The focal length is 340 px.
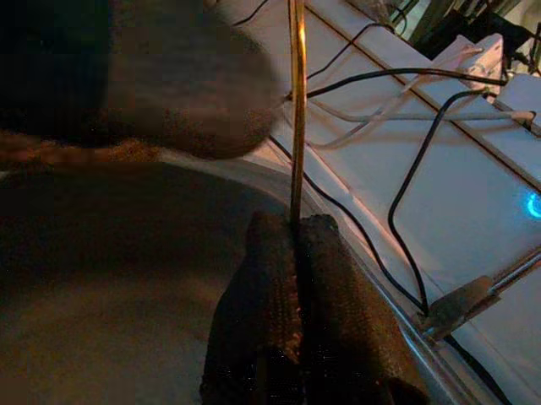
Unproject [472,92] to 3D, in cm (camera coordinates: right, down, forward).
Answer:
(23.4, -12.5, 39.2)

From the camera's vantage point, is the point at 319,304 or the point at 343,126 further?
the point at 343,126

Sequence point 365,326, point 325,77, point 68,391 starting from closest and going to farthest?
point 365,326, point 68,391, point 325,77

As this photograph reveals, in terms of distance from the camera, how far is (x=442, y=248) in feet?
1.405

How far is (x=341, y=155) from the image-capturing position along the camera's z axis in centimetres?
51.4

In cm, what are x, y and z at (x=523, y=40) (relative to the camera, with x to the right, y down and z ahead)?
(33.1, -20.9, 44.5)

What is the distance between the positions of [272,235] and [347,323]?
2.8 cm

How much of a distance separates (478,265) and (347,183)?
19.8 cm

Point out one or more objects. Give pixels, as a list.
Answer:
- thin gold utensil shaft (297, 110)

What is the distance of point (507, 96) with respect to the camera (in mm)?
378

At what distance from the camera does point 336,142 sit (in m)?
0.519

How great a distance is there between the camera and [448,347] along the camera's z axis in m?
0.392

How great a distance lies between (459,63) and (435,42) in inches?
3.37

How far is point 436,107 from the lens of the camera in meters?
0.432

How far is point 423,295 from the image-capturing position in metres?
0.413

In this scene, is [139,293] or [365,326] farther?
[139,293]

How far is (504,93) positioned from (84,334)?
0.512 metres

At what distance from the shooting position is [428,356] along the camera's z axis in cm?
35.0
